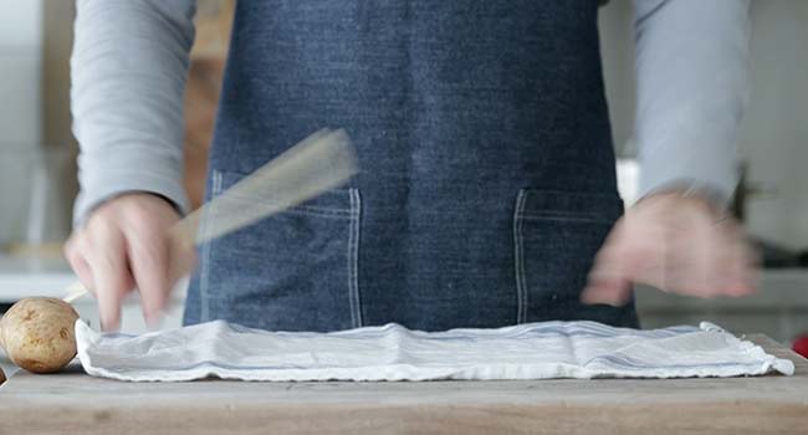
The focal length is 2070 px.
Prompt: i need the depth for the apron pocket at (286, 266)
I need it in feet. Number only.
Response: 7.2

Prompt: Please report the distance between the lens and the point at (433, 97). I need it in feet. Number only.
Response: 7.2

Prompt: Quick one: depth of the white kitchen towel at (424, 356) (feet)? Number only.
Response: 6.1

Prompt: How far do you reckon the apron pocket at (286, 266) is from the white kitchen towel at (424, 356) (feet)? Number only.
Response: 1.3

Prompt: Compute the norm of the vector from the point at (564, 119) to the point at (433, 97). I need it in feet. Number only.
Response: 0.5

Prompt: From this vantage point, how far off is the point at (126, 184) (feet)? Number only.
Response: 6.2

